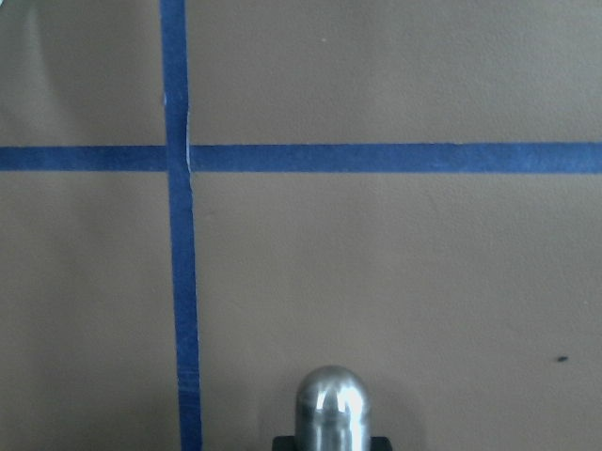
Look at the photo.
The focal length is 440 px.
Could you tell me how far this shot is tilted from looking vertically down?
14 deg
